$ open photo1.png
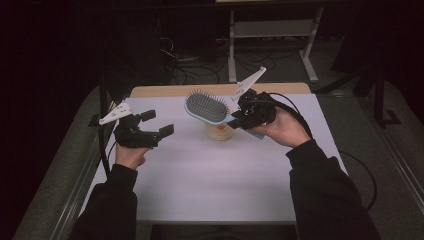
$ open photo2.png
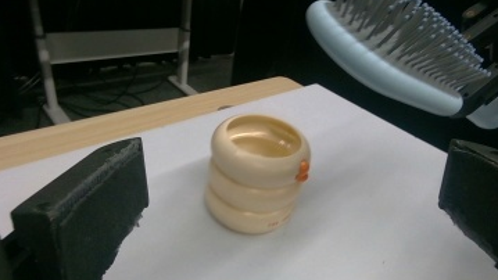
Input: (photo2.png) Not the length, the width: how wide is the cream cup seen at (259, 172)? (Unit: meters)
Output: 0.095
